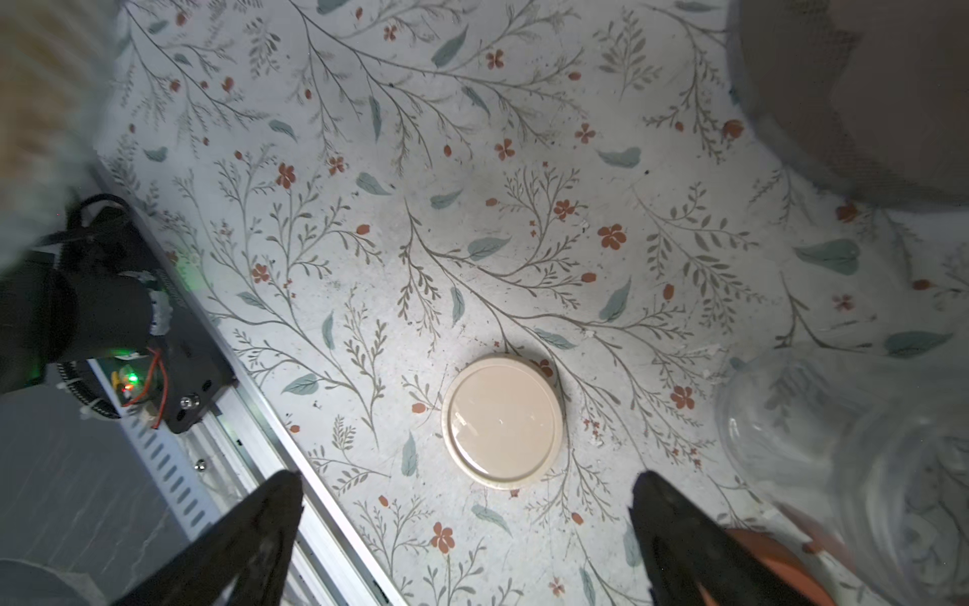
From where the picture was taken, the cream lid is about 0.221 m away.
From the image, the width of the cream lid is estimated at 0.077 m.
